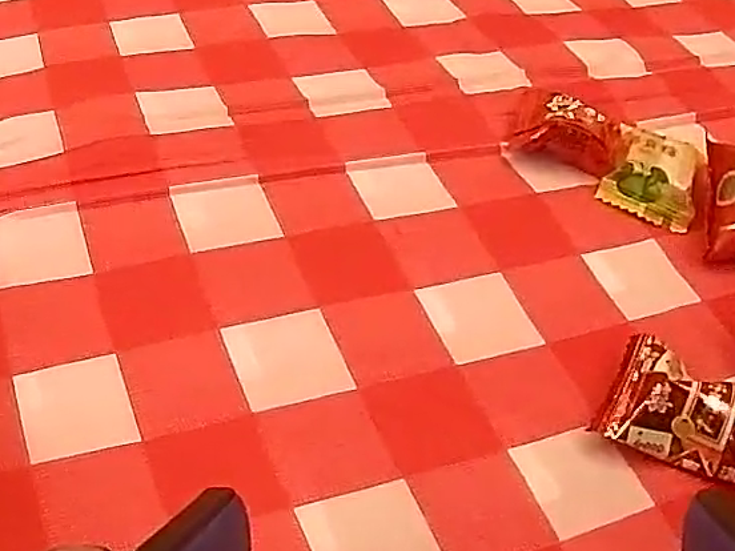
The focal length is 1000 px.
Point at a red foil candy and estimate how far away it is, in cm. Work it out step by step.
Location: (721, 430)
Edges: (688, 469), (720, 382)
Apparent size = sqrt((720 - 688)^2 + (469 - 382)^2) = 93 px
Physical size ≈ 2.5 cm
Depth = focal length * physical size / apparent size = 1000 * 2.5 / 93 = 26.9 cm
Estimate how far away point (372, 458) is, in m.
0.24
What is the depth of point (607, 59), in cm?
38.7
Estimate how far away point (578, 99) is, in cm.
36.4
